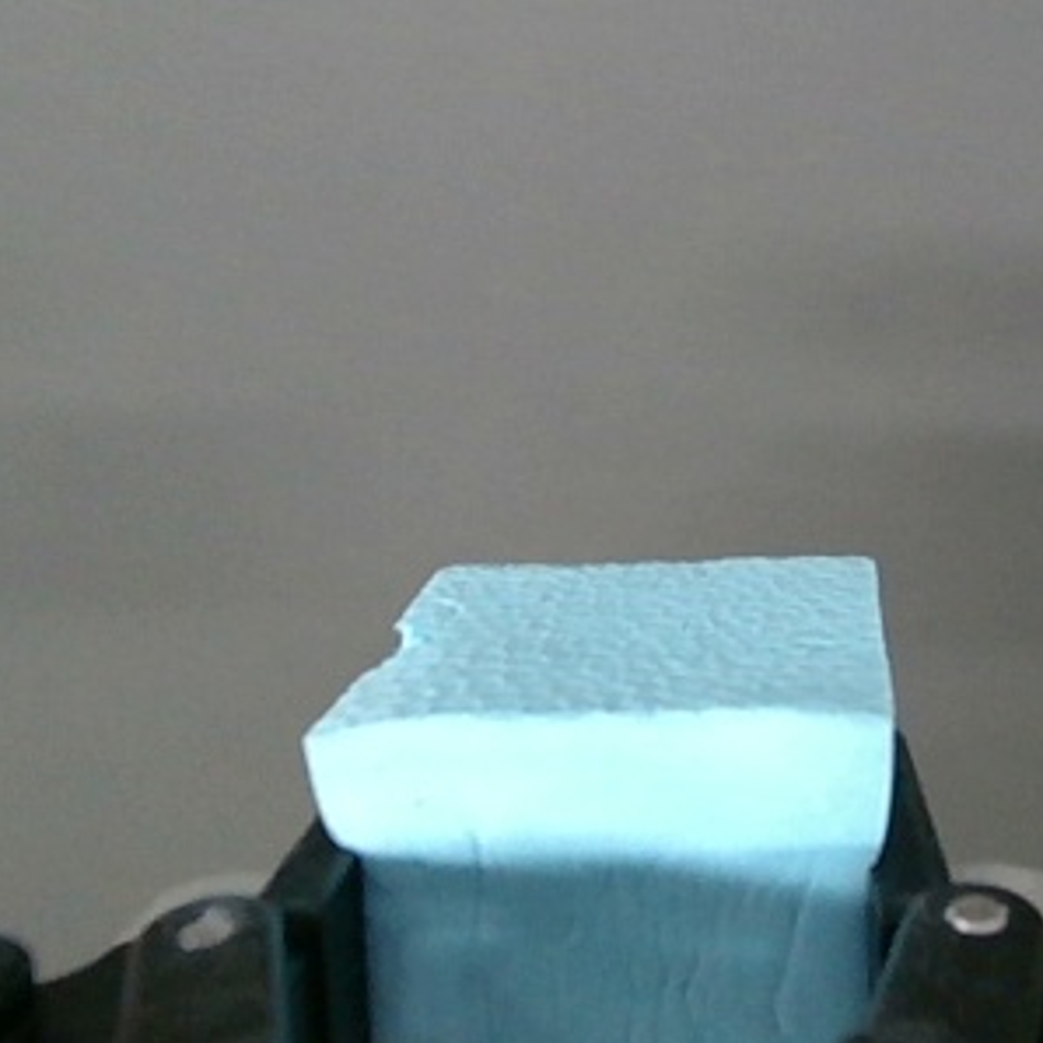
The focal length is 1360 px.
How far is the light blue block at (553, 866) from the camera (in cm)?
12.8
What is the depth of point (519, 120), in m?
0.420
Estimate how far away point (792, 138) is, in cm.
41.7
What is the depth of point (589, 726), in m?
0.121
